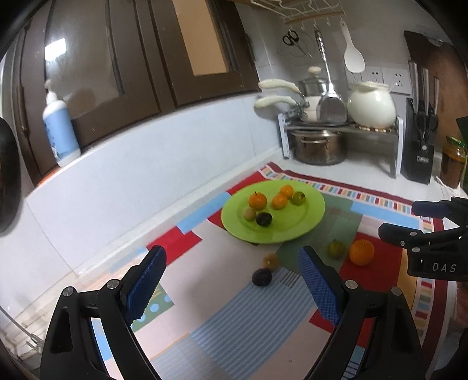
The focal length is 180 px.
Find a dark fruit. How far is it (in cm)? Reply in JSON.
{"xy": [262, 277], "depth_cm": 22.9}
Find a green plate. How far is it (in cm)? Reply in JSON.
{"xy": [291, 222], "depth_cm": 33.5}
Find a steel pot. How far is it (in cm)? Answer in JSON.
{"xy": [322, 148], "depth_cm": 48.2}
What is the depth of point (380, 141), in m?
0.474
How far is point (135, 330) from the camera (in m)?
0.195
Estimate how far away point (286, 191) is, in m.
0.387
